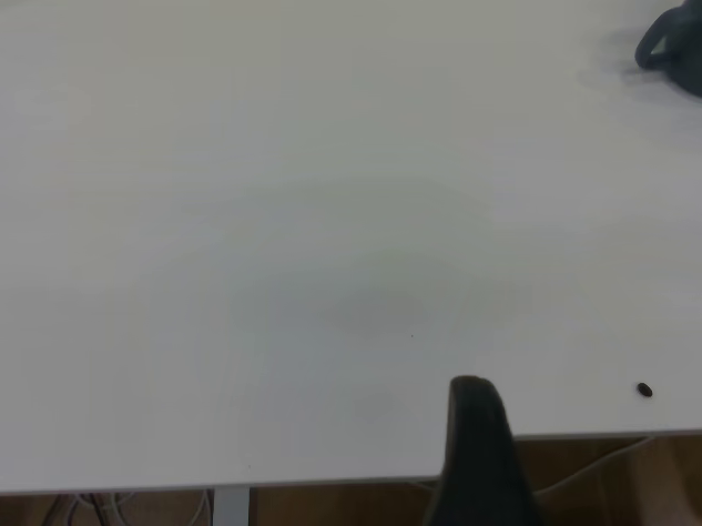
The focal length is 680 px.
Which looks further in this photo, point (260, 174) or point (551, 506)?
point (551, 506)

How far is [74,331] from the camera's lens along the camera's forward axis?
1.646ft

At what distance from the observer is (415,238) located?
529 mm

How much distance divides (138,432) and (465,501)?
422mm

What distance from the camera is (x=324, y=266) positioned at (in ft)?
1.704

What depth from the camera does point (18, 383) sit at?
486 mm

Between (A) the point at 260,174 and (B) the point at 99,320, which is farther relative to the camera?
(A) the point at 260,174

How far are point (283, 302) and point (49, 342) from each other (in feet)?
0.558

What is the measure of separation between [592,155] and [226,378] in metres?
0.341

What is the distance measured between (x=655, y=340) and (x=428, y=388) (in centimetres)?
42.4

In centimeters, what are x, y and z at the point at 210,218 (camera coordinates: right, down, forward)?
(-11.1, -3.6, 54.0)

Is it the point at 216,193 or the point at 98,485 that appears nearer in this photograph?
the point at 98,485

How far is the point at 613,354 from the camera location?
48.4cm

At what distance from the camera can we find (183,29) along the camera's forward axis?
24.66 inches

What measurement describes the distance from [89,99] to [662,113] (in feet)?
1.599

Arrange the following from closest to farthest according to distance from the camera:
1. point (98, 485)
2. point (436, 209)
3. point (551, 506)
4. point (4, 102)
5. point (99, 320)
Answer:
1. point (98, 485)
2. point (99, 320)
3. point (436, 209)
4. point (4, 102)
5. point (551, 506)

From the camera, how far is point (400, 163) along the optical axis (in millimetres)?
559

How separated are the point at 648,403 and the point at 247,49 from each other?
1.439ft

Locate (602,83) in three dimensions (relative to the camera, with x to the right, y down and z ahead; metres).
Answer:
(0.217, -0.155, 0.590)

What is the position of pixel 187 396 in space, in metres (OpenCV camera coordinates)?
(-0.114, 0.094, 0.479)

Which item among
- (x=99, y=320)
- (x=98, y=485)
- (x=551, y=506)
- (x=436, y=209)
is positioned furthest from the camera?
(x=551, y=506)

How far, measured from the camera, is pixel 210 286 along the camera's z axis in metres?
0.514

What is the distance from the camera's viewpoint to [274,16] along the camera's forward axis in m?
0.632
